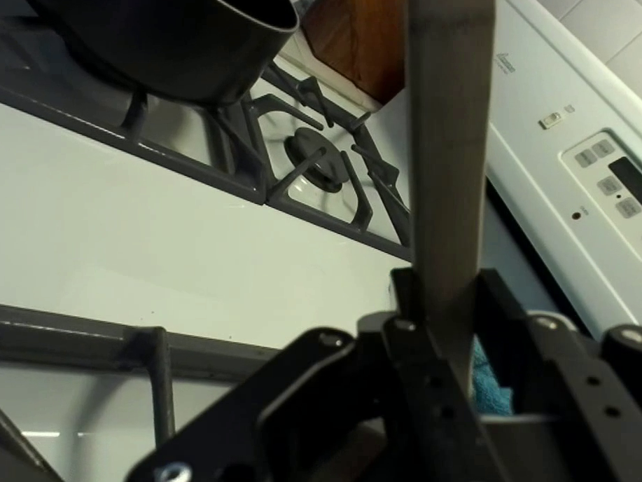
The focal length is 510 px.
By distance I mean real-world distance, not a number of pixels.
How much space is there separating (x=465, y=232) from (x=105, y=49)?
278 millimetres

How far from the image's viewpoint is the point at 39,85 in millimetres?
338

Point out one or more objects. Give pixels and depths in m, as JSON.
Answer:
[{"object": "flat wooden utensil handle", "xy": [449, 125], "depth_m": 0.130}]

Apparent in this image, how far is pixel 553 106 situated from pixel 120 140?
0.444 metres

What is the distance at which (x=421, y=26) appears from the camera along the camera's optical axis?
0.118 meters

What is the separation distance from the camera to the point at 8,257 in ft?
0.831

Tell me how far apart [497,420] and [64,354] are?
20.6 centimetres

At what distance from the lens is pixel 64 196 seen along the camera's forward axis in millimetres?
298

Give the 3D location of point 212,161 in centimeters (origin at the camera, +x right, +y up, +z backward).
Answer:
(-8.6, 6.3, -41.6)

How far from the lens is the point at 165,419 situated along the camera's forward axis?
0.218 meters

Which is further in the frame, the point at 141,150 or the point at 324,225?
the point at 324,225

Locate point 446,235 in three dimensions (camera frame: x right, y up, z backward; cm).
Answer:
(3.6, 0.2, -14.6)

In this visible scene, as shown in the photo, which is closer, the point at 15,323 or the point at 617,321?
the point at 15,323

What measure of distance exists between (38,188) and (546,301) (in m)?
0.449

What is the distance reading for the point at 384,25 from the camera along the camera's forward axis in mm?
719

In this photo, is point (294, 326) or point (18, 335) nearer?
point (18, 335)

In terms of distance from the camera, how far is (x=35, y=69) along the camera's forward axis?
0.347 m

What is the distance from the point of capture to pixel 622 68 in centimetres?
61.4
